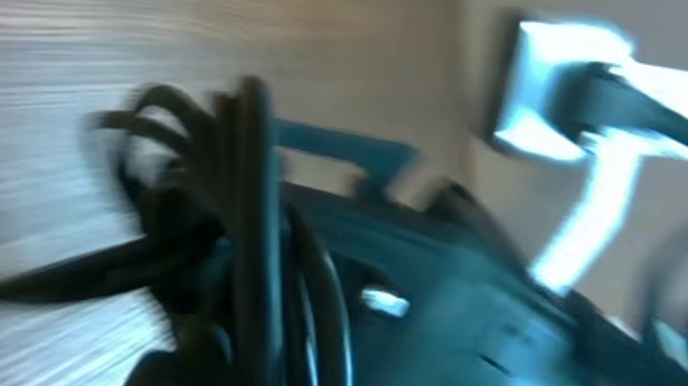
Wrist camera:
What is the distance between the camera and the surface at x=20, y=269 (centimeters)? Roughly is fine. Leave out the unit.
23
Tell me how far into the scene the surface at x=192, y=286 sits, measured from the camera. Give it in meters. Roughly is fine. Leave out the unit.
0.13
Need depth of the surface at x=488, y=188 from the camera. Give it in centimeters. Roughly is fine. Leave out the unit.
81
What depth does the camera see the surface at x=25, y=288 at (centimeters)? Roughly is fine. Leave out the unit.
23
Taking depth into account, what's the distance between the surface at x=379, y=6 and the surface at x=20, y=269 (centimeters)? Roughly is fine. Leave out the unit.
40
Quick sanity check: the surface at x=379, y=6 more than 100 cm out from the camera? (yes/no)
no
